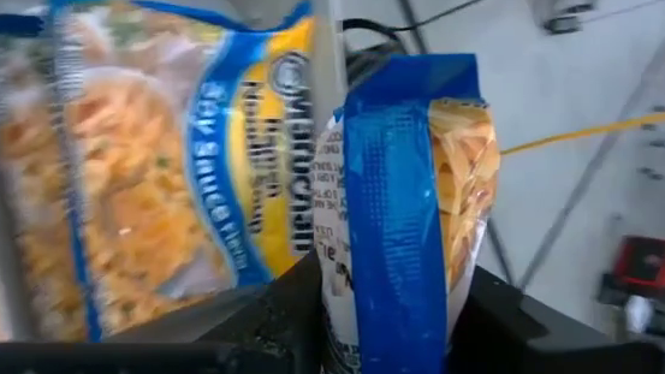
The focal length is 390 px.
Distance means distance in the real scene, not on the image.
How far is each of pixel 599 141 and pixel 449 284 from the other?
3294mm

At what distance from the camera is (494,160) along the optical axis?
0.224 feet

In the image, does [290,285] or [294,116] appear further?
[294,116]

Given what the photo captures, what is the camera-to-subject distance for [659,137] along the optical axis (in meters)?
3.54

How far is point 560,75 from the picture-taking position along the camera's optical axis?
2324 millimetres

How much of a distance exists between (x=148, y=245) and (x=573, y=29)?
9.093 ft

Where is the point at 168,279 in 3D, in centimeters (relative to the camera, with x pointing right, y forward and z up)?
(-6.3, 15.0, -3.6)

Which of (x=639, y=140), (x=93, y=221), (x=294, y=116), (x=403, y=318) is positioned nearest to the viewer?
(x=403, y=318)

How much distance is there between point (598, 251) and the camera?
2867 millimetres

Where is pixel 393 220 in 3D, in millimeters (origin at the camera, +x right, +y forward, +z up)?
(10, 62, -5)

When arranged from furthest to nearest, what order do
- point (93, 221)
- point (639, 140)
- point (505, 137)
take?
point (639, 140), point (505, 137), point (93, 221)

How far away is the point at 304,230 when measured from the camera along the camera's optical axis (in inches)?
7.41

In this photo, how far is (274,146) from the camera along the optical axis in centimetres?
17.1

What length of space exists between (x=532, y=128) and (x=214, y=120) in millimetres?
2328

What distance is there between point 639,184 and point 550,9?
2076 millimetres

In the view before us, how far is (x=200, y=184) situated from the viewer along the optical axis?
0.499 ft

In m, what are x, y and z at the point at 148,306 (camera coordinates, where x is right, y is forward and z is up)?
(-0.071, 0.148, -0.046)

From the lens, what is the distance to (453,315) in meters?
0.07

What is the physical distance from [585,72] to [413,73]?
304.0cm

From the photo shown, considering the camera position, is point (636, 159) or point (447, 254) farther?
point (636, 159)

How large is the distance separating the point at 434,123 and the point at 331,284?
33 millimetres

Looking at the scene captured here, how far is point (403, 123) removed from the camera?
6.3cm

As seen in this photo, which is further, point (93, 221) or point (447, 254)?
point (93, 221)
